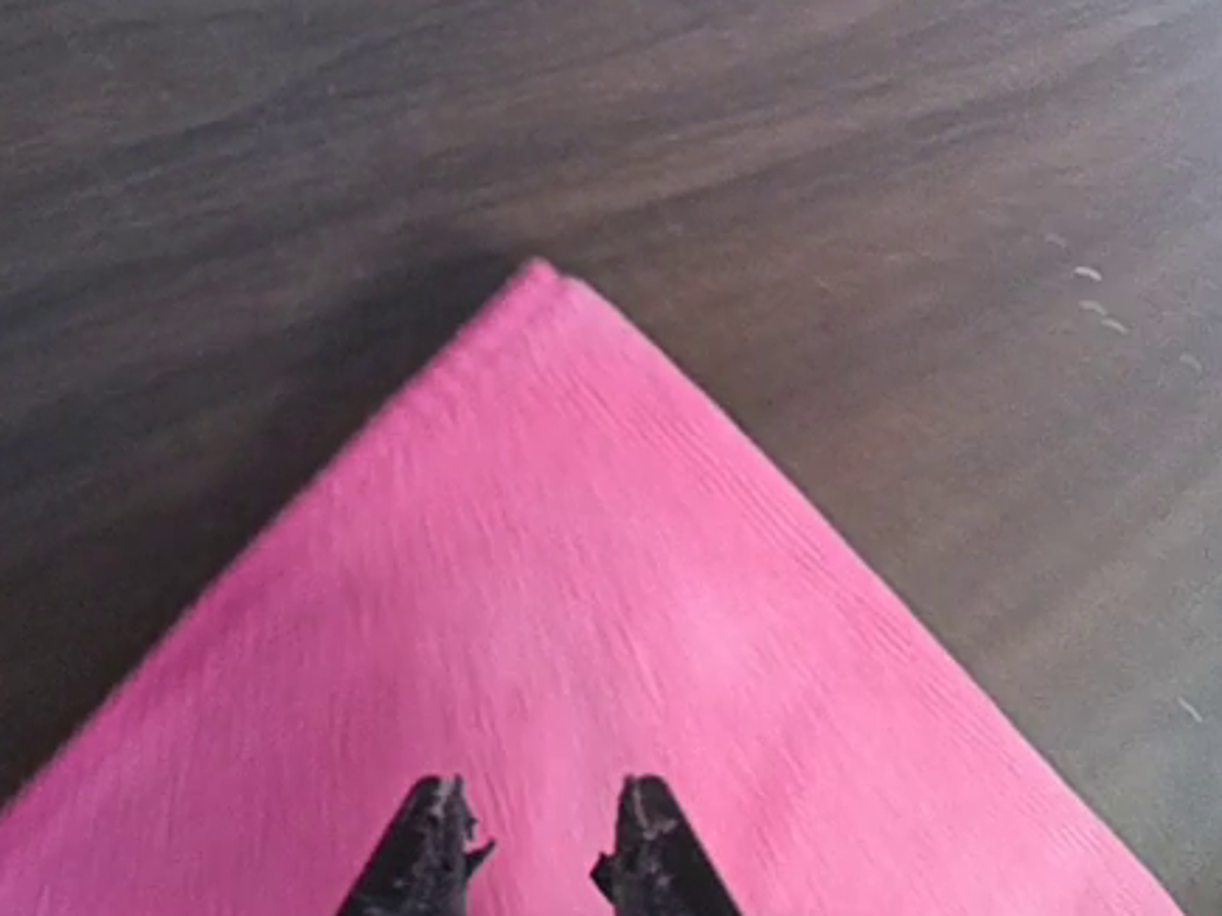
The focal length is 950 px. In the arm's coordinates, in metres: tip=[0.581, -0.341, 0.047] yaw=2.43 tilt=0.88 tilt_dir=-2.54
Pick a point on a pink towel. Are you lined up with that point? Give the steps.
Pink towel: at (552, 583)
Where the gripper would land if lowered vertically: (489, 803)
Offset right in the picture ≈ 0.007 m
Offset up in the picture ≈ 0.030 m
Picture right, in the arm's axes = (cos(yaw), sin(yaw)) = (cos(2.43), sin(2.43)) = (-0.757, 0.653)
Picture up, in the arm's axes = (-sin(yaw), cos(yaw)) = (-0.653, -0.757)
Move = offset right × picture right + offset up × picture up = 0.007 × (-0.757, 0.653) + 0.030 × (-0.653, -0.757) = (-0.025, -0.018) m
New position = tip + move = (0.581, -0.341) + (-0.025, -0.018) = (0.556, -0.359) m
Length of the move = √((-0.025)² + (-0.018)²) = 0.031 m
Lined up (within 0.02 m)? 0.031 ≥ 0.02, so no
